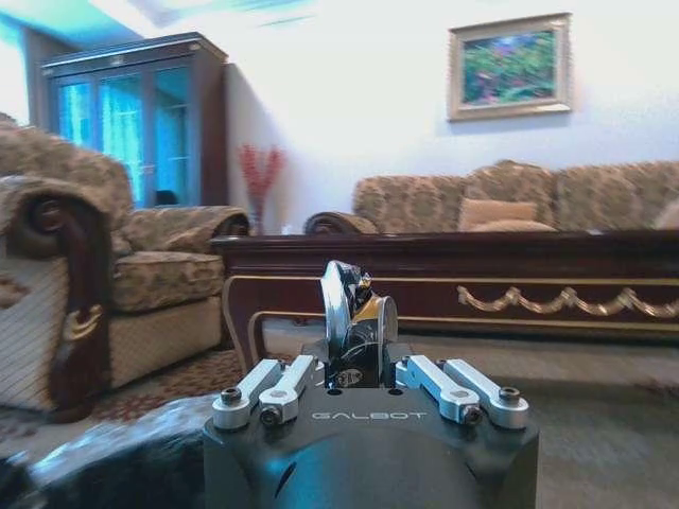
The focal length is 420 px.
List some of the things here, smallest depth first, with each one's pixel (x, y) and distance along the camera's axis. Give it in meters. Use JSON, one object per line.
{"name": "dark wooden coffee table", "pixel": [611, 285], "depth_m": 0.851}
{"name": "floral sofa", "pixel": [98, 293], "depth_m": 1.209}
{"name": "beige cushion", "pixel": [142, 280], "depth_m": 1.331}
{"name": "brown patterned rug", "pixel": [211, 371], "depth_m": 1.599}
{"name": "beige cushion", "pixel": [668, 218], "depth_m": 2.097}
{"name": "floral sofa", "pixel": [627, 195], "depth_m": 2.372}
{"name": "beige cushion", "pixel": [626, 196], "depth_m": 2.373}
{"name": "beige cushion", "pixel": [474, 212], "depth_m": 2.586}
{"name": "beige cushion", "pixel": [401, 204], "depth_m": 2.785}
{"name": "framed painting", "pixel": [519, 67], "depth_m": 2.825}
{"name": "dark wooden cabinet", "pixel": [157, 107], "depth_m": 3.263}
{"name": "vase with red branches", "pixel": [260, 169], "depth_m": 3.304}

